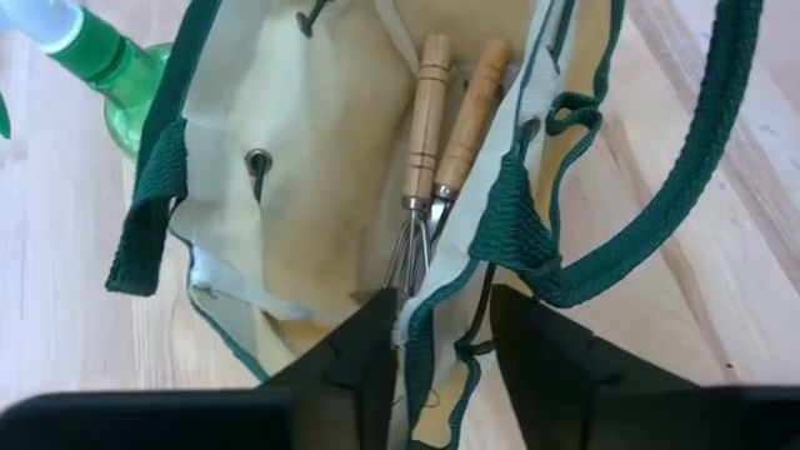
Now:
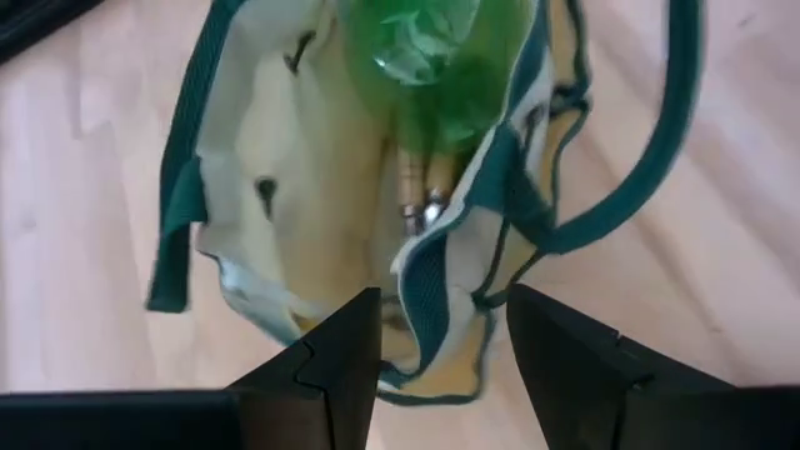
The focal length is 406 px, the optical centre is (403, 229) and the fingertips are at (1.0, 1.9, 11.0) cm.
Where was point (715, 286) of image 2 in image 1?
[732, 317]
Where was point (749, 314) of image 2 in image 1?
[766, 351]
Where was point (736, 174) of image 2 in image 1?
[772, 194]
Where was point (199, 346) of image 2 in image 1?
[177, 319]
